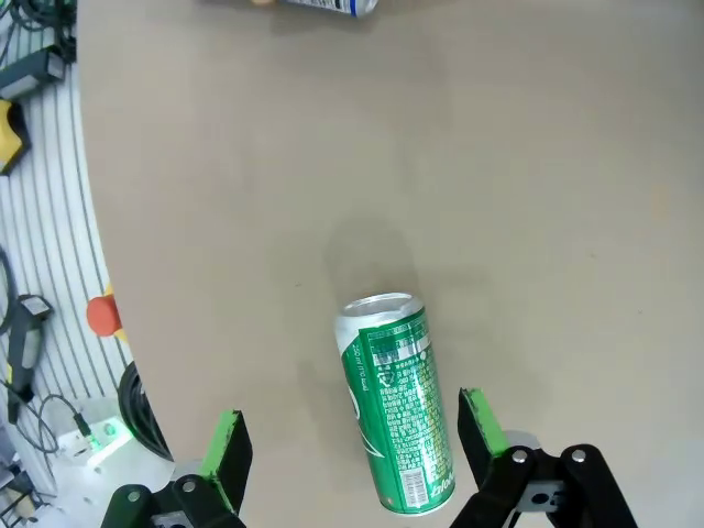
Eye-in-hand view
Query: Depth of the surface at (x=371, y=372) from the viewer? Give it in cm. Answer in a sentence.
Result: I'd say 20.1 centimeters.
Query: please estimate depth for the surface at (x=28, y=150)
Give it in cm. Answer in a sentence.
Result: The surface at (x=28, y=150) sits about 38.6 centimeters away.
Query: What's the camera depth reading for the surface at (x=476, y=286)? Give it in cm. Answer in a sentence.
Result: I'd estimate 23.9 centimeters.
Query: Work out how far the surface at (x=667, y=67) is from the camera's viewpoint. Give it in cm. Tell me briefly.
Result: Looks like 20.1 centimeters.
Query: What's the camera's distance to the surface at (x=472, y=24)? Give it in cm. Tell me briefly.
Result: Roughly 21.3 centimeters.
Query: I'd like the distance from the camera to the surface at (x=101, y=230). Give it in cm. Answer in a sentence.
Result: That's 25.3 centimeters.
